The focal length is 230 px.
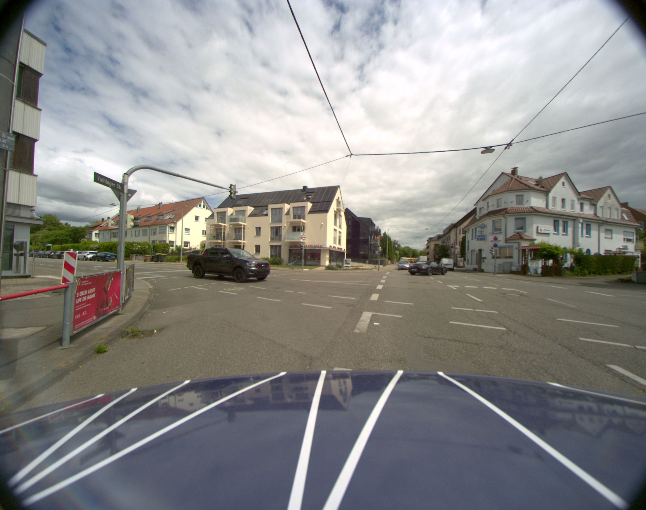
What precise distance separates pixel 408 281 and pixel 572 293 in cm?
756

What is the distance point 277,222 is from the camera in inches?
1325

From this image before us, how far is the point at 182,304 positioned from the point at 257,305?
2.36m

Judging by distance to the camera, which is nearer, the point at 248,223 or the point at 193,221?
the point at 248,223

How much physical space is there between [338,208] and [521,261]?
2362 cm

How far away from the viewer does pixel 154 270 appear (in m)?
19.2

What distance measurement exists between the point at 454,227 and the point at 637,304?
54.0 meters

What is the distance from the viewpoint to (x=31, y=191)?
32.7 ft

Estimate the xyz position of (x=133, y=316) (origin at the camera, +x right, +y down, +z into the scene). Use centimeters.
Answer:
(-484, 149, 575)

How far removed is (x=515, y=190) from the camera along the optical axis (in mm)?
27405

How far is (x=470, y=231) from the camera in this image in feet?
125

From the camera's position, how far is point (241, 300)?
26.5 feet

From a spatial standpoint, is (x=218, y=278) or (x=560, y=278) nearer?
(x=218, y=278)

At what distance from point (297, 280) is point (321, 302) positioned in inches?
277

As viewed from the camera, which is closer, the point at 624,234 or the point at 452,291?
the point at 452,291

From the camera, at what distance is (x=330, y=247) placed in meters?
32.0

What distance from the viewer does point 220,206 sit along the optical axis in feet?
132

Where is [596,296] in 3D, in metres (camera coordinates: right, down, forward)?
(12.34, 1.76, 10.29)

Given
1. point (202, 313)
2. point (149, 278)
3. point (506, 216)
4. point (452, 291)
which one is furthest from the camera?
point (506, 216)

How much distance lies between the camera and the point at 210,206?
51.3m

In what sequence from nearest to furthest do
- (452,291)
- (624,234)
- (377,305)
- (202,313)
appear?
1. (202,313)
2. (377,305)
3. (452,291)
4. (624,234)

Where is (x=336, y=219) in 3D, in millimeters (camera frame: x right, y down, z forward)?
(1864, -5901, 35548)

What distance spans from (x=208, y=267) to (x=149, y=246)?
124 ft
